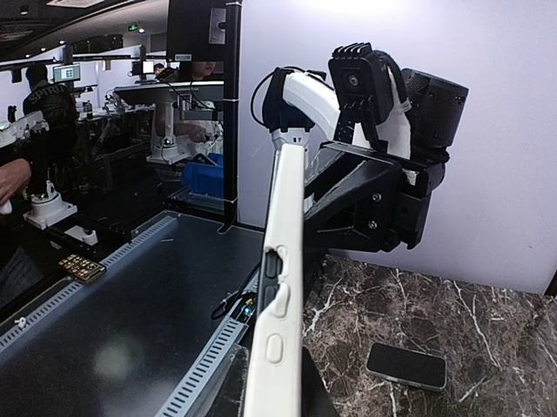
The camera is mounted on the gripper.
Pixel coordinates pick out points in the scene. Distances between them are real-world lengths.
The segment joining pixel [81, 89] and pixel [295, 57] has a length of 130.6 inches.
Seen from the camera, pixel [49, 397] lies at a depth of 12.5 inches.
In this photo, of pixel [196, 395] and pixel [452, 328], the one closer to the camera is pixel [196, 395].
The picture puts pixel [295, 57] at a depth of 25.2 inches.
The camera's distance to pixel [81, 89] comes out to 110.9 inches.
Pixel [388, 395] is at a depth of 15.1 inches.
Measured point to point, pixel [49, 397] and pixel [196, 395] are 9.8 inches apart.
